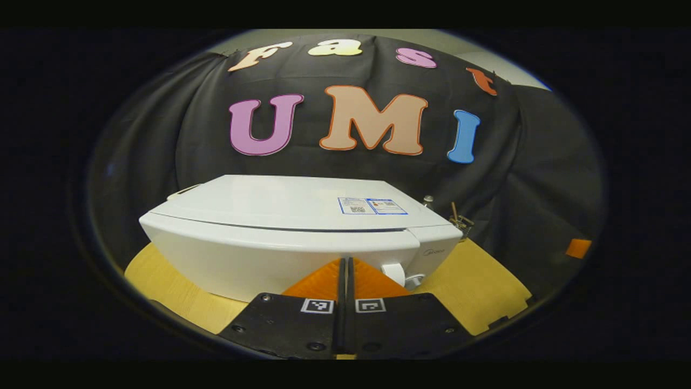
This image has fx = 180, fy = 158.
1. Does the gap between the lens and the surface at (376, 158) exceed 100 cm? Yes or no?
No
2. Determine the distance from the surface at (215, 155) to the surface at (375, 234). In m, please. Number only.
0.708
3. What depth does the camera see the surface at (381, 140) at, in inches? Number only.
21.3
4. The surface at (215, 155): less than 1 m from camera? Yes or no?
Yes
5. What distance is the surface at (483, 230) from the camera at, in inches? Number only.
25.9
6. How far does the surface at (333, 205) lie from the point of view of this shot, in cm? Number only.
21.0
